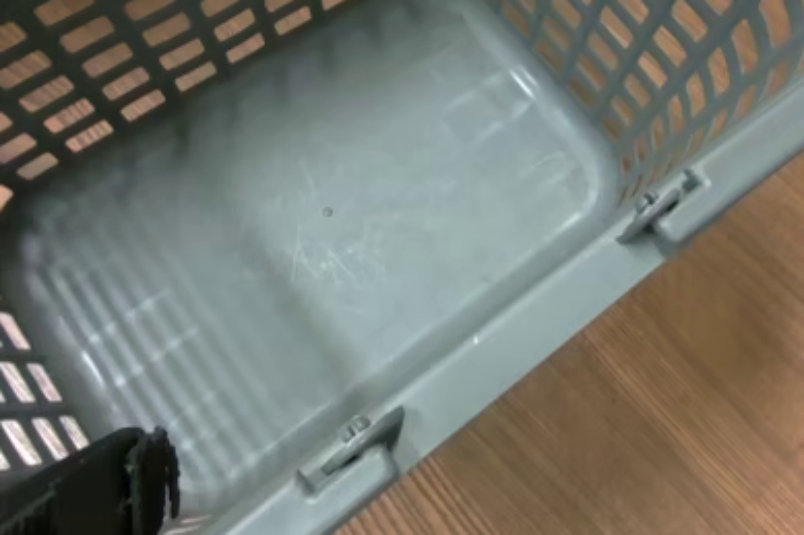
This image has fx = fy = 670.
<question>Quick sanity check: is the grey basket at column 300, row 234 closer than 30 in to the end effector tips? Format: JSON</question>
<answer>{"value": true}</answer>
